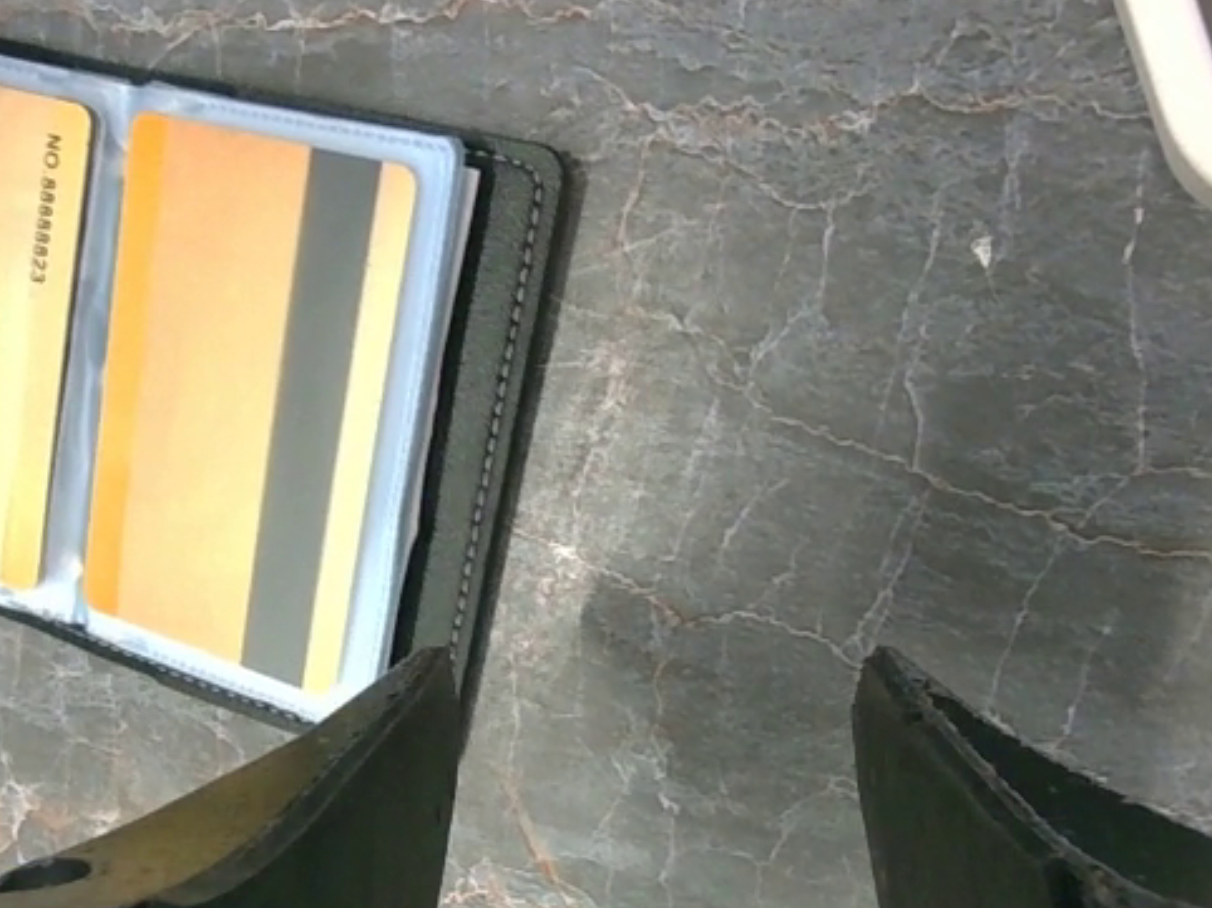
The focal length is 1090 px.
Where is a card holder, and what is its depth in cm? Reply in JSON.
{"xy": [187, 504], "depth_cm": 18.2}
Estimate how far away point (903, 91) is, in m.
0.150
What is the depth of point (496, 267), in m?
0.171
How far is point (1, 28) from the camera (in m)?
0.191
